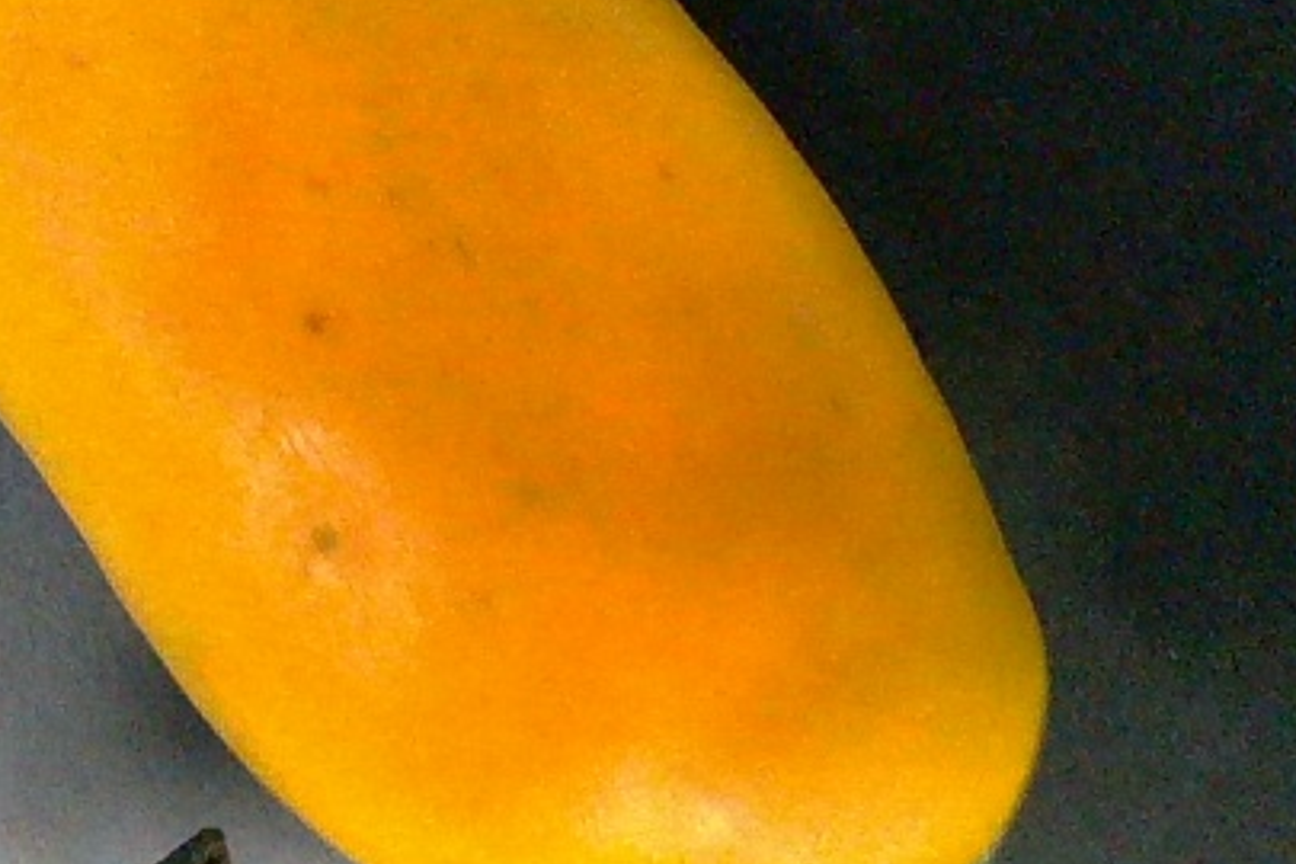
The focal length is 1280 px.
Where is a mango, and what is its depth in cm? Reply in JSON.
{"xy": [382, 372], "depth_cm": 7.9}
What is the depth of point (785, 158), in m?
0.096
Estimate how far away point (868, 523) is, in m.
0.090
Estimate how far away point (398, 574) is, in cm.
8.1
